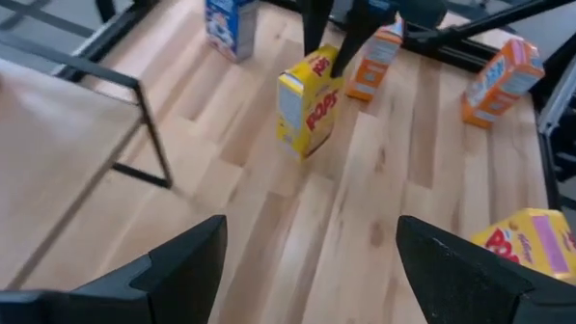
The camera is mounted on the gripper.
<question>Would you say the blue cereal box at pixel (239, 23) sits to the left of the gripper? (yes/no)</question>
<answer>Yes</answer>
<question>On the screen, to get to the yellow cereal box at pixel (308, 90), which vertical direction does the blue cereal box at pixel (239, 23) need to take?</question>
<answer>Down</answer>
